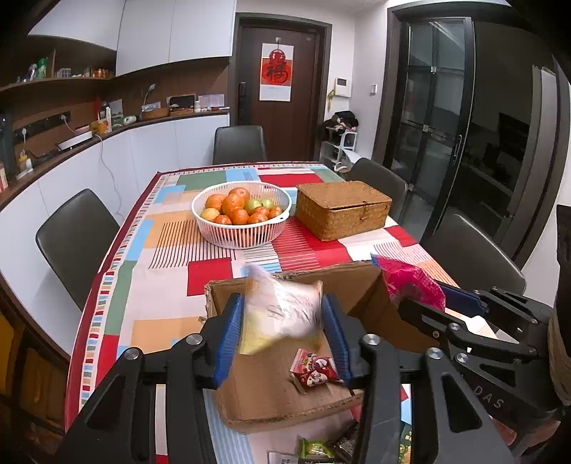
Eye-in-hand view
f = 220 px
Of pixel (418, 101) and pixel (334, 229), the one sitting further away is pixel (418, 101).
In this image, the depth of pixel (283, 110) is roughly 205.7 cm.
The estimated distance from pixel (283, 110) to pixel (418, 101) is 138.7 cm.
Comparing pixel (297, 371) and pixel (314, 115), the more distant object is pixel (314, 115).
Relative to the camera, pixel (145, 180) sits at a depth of 165.1 cm.
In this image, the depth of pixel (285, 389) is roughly 25.6 cm.
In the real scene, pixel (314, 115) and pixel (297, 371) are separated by 241.0 cm, point to point.
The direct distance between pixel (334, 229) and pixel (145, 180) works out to 184.9 cm.
